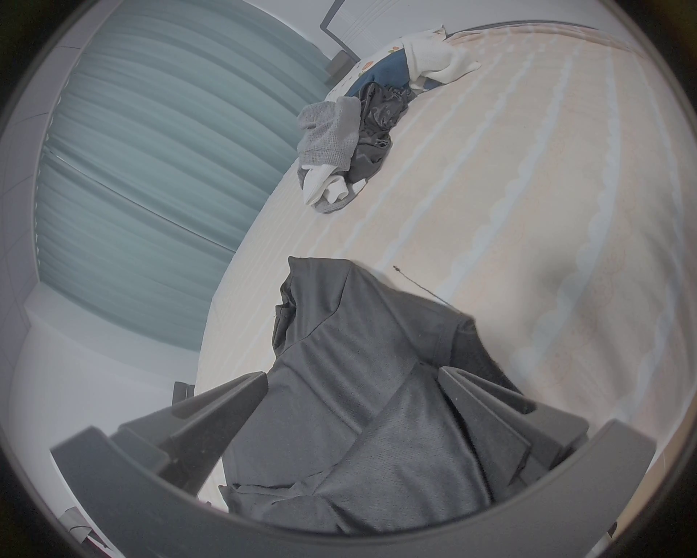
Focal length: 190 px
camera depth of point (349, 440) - 0.130m
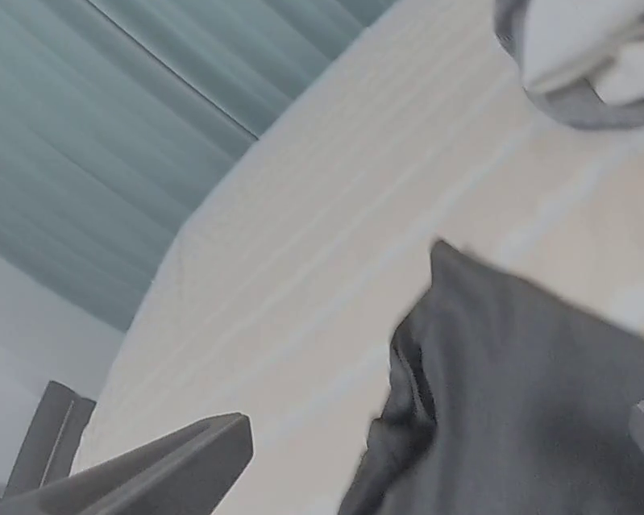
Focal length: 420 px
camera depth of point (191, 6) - 1.294m
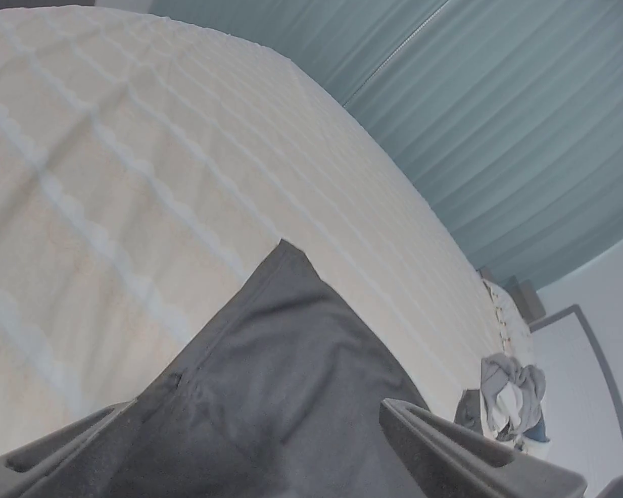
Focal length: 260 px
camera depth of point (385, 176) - 0.855m
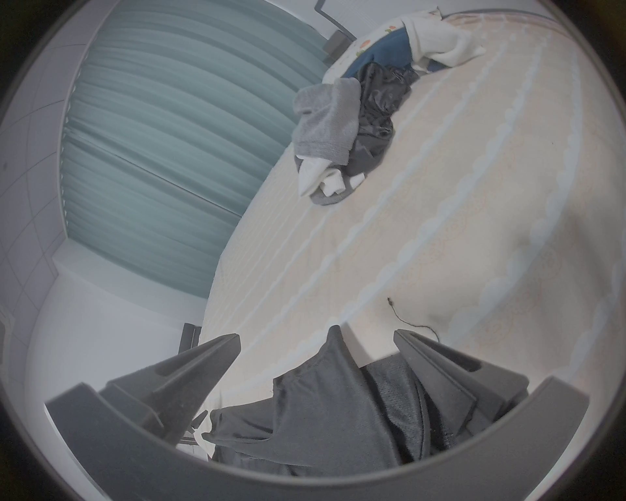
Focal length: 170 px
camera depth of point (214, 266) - 1.932m
